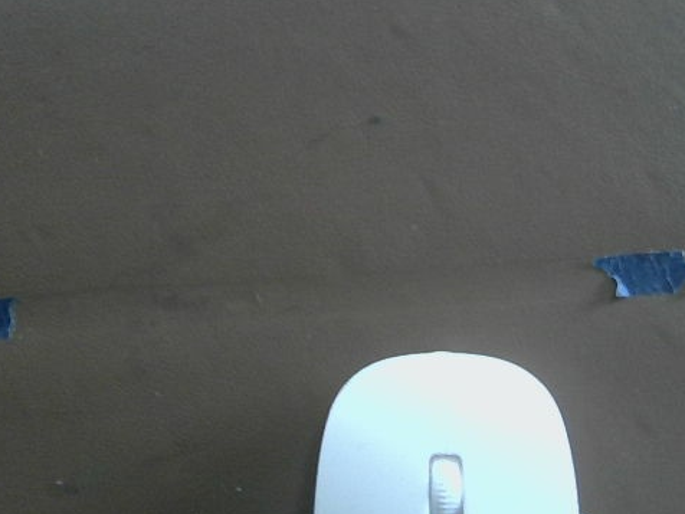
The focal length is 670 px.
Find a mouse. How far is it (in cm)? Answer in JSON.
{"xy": [446, 474], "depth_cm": 13.9}
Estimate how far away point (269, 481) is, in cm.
16.2
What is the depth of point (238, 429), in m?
0.162
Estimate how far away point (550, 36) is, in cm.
16.0
